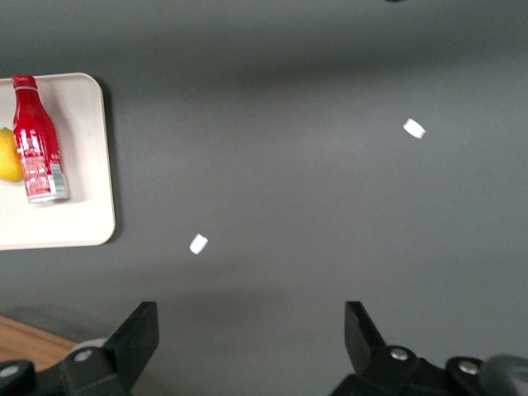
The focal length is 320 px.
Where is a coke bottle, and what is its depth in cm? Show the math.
Position in the image: (37, 140)
Edges: (23, 75), (49, 200)
Apparent size = sqrt((49 - 23)**2 + (200 - 75)**2) = 128 px
Actual size ~ 18.4 cm
Depth = focal length * actual size / apparent size = 320 * 18.4 / 128 = 46.0 cm
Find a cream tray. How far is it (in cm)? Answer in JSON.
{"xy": [89, 148], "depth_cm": 49.8}
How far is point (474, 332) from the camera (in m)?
0.49
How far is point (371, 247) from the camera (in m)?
0.49
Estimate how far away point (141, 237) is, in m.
0.50
